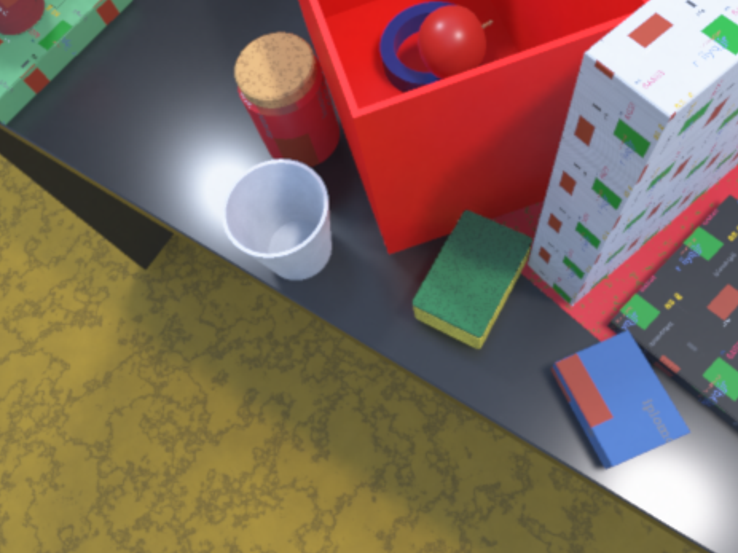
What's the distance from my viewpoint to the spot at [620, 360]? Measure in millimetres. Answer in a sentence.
The spot at [620, 360] sits about 516 millimeters away.
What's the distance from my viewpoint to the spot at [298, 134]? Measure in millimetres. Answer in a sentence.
The spot at [298, 134] sits about 592 millimeters away.
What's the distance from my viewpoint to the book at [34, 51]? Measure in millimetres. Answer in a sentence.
The book at [34, 51] sits about 719 millimeters away.
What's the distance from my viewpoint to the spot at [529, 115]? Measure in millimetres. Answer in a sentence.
The spot at [529, 115] sits about 463 millimeters away.
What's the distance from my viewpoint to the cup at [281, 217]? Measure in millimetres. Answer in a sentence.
The cup at [281, 217] sits about 617 millimeters away.
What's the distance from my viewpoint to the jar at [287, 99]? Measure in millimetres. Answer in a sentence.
The jar at [287, 99] sits about 549 millimeters away.
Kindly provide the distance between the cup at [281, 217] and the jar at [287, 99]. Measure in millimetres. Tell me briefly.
Roughly 118 millimeters in a straight line.
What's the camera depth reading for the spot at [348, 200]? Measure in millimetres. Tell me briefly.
Approximately 632 millimeters.
